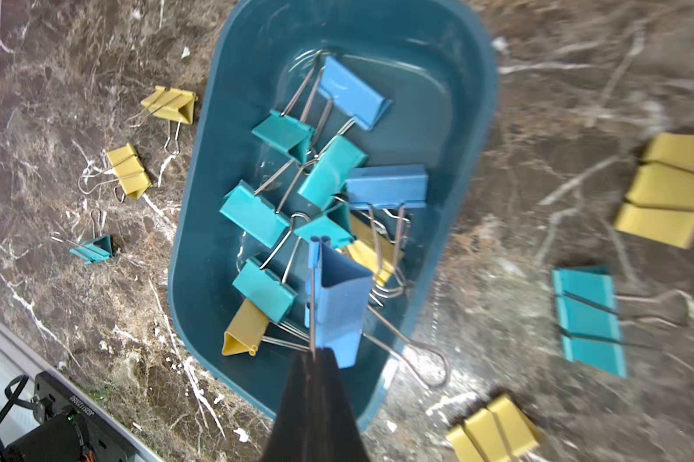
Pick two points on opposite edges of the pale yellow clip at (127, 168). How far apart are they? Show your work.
Actual span ≈ 5.4 cm
Opposite edges: (117, 149), (141, 195)
Span in pixels = √((141 - 117)² + (195 - 149)²) = 52 px
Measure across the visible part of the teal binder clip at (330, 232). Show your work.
Actual span ≈ 2.5 cm
Opposite edges: (319, 215), (340, 247)
Span in pixels = √((340 - 319)² + (247 - 215)²) = 38 px
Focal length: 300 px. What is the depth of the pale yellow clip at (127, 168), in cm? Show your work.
Distance = focal length · actual span / span in pixels = 300 · 5.4 / 52 = 31.2 cm
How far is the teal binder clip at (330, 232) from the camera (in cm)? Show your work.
Distance = focal length · actual span / span in pixels = 300 · 2.5 / 38 = 19.7 cm
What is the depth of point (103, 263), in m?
0.360
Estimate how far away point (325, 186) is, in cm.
22.0
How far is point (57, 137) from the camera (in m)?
0.386
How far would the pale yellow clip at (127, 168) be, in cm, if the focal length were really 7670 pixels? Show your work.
Distance = focal length · actual span / span in pixels = 7670 · 5.4 / 52 = 796.5 cm
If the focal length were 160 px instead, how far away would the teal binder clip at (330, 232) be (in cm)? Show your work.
Distance = focal length · actual span / span in pixels = 160 · 2.5 / 38 = 10.5 cm
